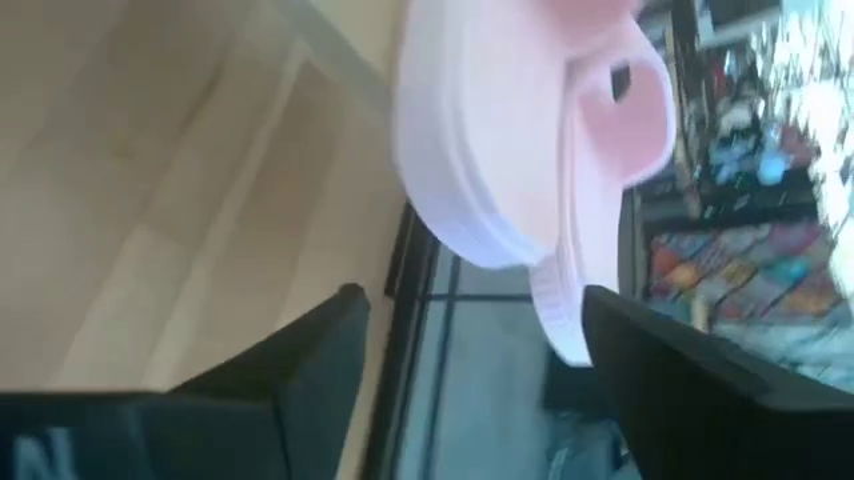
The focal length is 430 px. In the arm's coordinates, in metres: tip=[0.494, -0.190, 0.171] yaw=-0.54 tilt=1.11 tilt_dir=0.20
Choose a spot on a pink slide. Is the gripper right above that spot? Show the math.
Pink slide: pixel (523, 151)
Going straight down, the gripper lands at: (142, 336)
Offset right in the picture ≈ 0.040 m
Offset up in the picture ≈ 0.063 m
Picture right, in the arm's axes = (cos(yaw), sin(yaw)) = (cos(-0.54), sin(-0.54)) = (0.858, -0.514)
Picture up, in the arm's axes = (-sin(yaw), cos(yaw)) = (0.514, 0.858)
Move = offset right × picture right + offset up × picture up = 0.040 × (0.858, -0.514) + 0.063 × (0.514, 0.858) = (0.067, 0.033) m
Goal = tip + move = (0.494, -0.190) + (0.067, 0.033) = (0.561, -0.157) m
Distance to move = √(0.067² + 0.033²) = 0.075 m
Lined up (within 0.02 m)? 0.075 ≥ 0.02, so no
